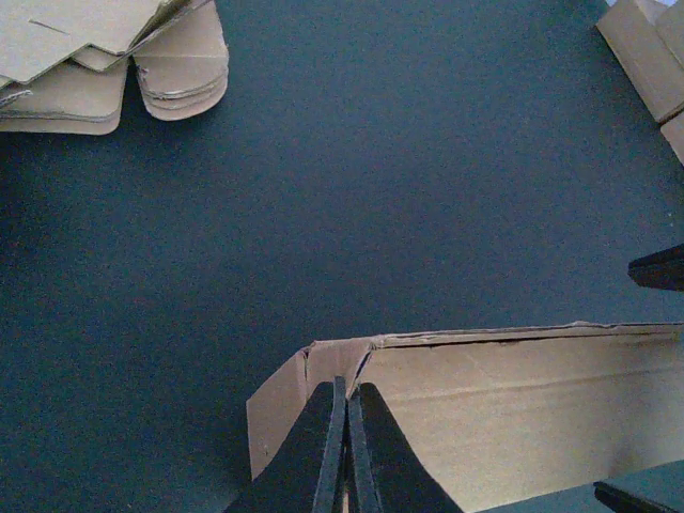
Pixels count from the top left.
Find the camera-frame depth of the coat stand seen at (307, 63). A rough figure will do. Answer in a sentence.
I'd need a view that shows the coat stand, and this one doesn't.
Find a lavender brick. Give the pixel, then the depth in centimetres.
I don't see the lavender brick anywhere in the frame.
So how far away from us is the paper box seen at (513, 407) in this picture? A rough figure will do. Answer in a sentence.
I'd say 13 cm.
